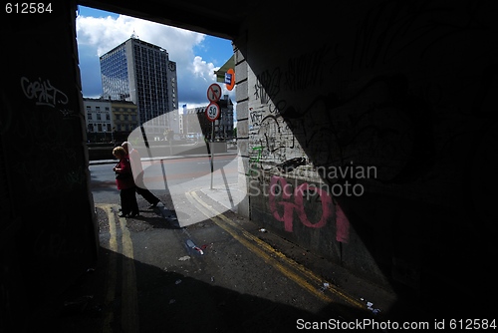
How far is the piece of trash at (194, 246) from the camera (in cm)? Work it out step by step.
Edges: (186, 240), (203, 254)
Physical size ≈ 41.1 cm
Apparent size = √((203 - 186)² + (254 - 240)²) = 22 px
Focal length ≈ 230 px
Distance = focal length × physical size / apparent size = 230 × 41.1 / 22 = 429.7 cm
